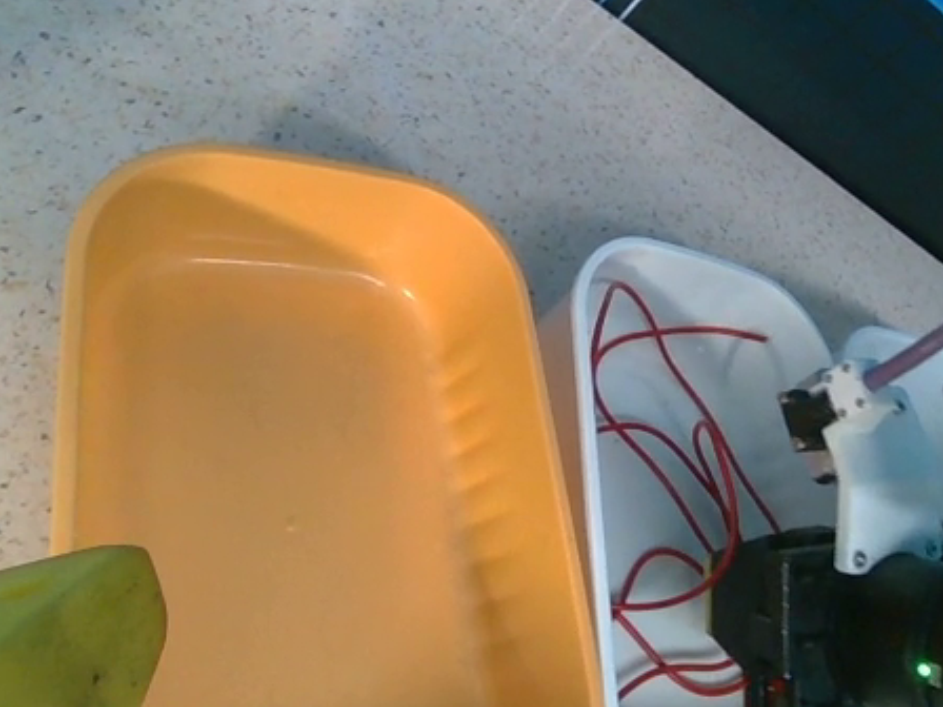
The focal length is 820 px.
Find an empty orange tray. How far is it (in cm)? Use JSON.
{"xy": [302, 466], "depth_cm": 31.5}
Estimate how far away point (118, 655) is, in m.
0.087
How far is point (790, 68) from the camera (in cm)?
57.9
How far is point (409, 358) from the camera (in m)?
0.360
